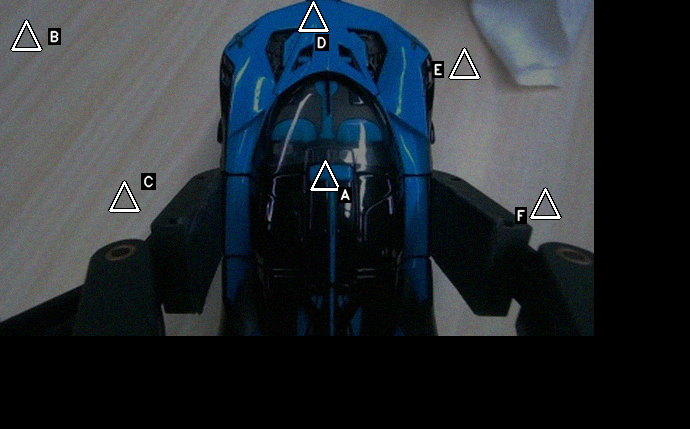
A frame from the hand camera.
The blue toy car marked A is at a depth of 72 mm.
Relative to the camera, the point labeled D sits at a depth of 90 mm.
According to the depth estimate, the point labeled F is 127 mm from the camera.
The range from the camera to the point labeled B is 169 mm.
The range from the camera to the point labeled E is 151 mm.
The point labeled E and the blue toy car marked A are 123 mm apart.
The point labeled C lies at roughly 136 mm from the camera.
